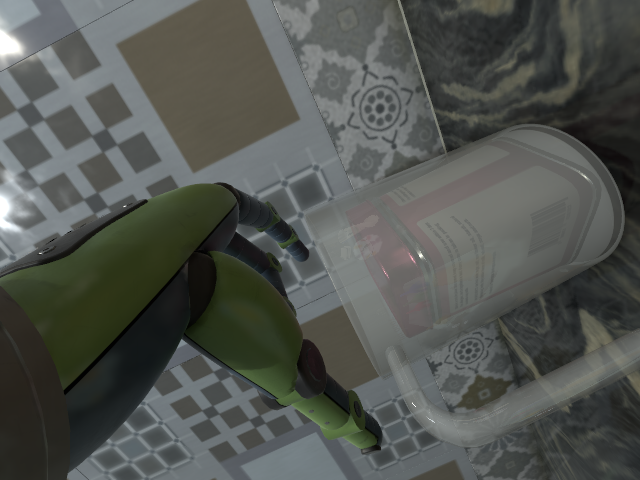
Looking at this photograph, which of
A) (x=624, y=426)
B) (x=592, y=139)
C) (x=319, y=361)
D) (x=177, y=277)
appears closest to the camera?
(x=177, y=277)

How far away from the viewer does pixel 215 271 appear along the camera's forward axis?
79 millimetres

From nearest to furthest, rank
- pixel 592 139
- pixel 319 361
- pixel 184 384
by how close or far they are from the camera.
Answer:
1. pixel 319 361
2. pixel 592 139
3. pixel 184 384

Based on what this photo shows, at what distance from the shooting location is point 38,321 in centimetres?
4.4

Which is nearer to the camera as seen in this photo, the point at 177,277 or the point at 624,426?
the point at 177,277

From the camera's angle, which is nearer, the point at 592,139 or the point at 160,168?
the point at 592,139

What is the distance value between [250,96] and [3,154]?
8.49 inches

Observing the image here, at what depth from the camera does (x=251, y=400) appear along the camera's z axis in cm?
32.3

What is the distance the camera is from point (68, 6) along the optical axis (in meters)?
0.207

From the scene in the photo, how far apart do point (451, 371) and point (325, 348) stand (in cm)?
16.5

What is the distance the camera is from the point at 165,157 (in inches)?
9.53

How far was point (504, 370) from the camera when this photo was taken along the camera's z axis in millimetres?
345

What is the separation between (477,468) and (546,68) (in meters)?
0.502

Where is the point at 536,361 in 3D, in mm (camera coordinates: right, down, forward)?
(226, 127, 282)

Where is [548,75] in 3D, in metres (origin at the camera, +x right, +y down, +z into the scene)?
(0.117, -0.084, 0.139)

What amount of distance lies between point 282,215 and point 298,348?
0.184m

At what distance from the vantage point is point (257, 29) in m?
0.222

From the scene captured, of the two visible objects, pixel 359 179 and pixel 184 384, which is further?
pixel 184 384

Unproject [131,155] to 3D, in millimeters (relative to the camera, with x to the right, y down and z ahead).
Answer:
(-167, -75, 239)

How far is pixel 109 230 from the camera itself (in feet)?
0.218

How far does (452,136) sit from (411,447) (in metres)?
0.396

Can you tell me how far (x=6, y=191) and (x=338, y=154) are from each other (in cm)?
29.7

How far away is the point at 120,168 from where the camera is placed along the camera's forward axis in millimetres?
241
